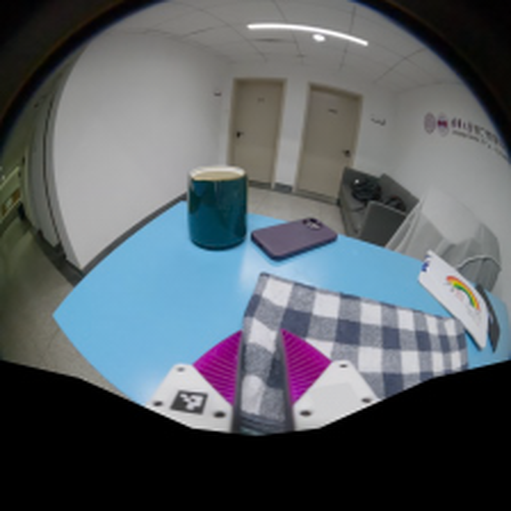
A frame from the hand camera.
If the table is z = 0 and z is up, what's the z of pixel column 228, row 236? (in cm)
approx. 2.3 centimetres
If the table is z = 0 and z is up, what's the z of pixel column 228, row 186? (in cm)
approx. 10.2 centimetres
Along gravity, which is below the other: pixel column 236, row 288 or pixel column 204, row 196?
pixel column 236, row 288
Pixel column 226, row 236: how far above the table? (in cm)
approx. 2.4 centimetres
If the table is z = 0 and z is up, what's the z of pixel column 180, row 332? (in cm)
approx. 0.0 centimetres
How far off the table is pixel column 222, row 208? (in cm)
approx. 7.0 centimetres
